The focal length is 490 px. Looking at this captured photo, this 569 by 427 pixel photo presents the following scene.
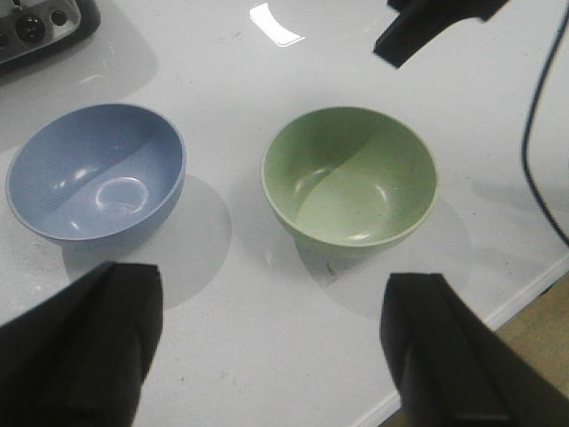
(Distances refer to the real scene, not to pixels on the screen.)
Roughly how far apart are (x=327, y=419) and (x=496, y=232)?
0.198m

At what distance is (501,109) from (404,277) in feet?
1.369

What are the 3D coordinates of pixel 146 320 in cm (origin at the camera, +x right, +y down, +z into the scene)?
(-2.8, 2.2, 9.9)

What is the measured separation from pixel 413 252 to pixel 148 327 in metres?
0.311

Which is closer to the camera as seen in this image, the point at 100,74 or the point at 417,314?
the point at 417,314

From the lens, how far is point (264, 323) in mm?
353

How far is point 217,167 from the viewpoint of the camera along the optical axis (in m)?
0.429

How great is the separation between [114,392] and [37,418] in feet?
0.037

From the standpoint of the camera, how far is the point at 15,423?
0.071 m

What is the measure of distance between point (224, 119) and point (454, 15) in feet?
0.836

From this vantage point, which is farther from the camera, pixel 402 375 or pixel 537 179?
pixel 537 179

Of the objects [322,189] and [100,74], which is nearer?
[322,189]

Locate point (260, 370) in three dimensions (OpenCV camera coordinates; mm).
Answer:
(-17, 106, 336)

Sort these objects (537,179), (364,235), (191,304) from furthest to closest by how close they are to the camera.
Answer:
(537,179)
(364,235)
(191,304)

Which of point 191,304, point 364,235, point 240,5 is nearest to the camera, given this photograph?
point 191,304

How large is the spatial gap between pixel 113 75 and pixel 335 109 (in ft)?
0.810

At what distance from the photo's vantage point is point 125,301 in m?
0.098

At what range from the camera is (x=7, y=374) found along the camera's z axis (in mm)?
70

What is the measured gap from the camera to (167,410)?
0.322 meters

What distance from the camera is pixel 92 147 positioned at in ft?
1.351

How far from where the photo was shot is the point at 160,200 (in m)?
0.406

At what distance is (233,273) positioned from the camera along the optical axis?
1.229ft

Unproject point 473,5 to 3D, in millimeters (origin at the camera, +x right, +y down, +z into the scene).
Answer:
(96, -106, 247)
